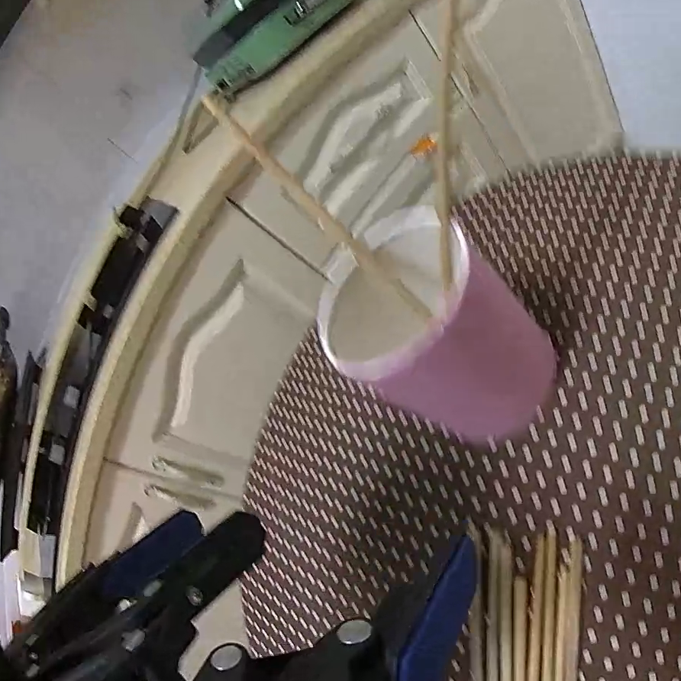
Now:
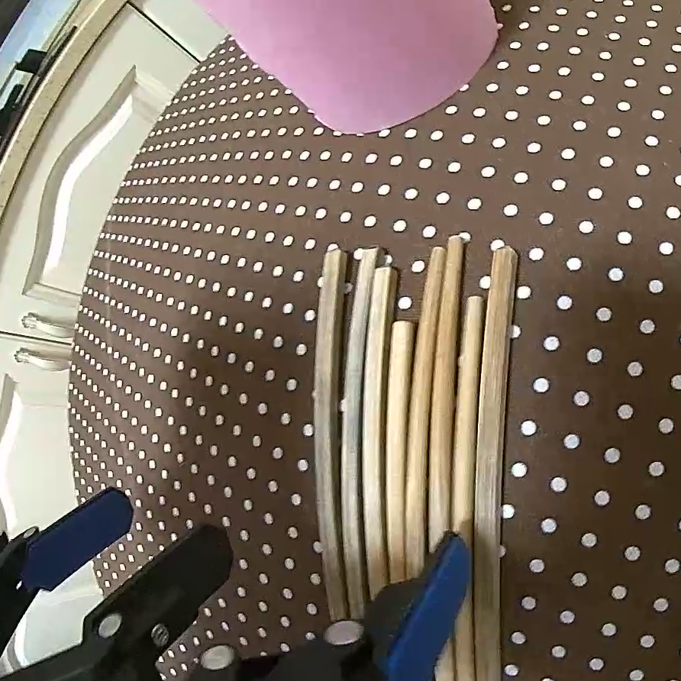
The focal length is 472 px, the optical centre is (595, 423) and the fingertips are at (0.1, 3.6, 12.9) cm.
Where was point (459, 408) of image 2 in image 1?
[558, 631]
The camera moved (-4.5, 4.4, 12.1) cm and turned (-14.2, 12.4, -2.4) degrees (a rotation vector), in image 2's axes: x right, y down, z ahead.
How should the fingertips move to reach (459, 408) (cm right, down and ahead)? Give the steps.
In image 1: (558, 631)
Lens distortion: too large to triangulate
Depth by eye ≈ 11.6 cm
Right of the camera = (x - centre x) * depth / focal length = (459 - 595) * 11.6 / 472 = -3.3 cm
Down from the camera = (y - centre y) * depth / focal length = (408 - 423) * 11.6 / 472 = -0.4 cm
From the fingertips = (right, down, depth) - fingertips = (-3.3, -0.4, 11.6) - (0.1, 3.6, 12.9) = (-3.4, -4.0, -1.3) cm
Between the fingers? no
